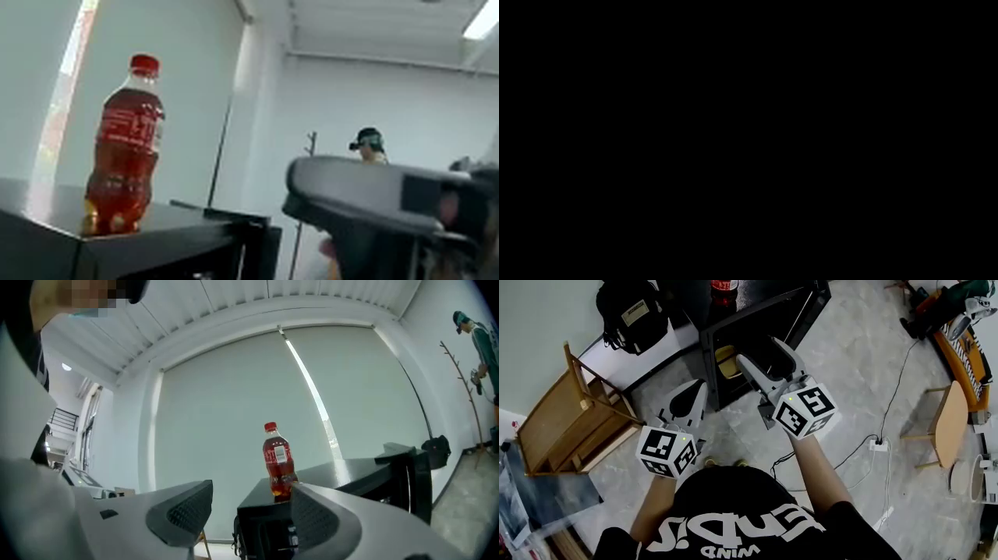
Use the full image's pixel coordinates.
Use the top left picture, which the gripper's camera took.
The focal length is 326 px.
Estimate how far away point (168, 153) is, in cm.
184.9
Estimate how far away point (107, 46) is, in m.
1.236
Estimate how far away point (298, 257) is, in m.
3.336
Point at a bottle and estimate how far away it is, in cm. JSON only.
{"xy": [122, 144], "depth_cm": 28.4}
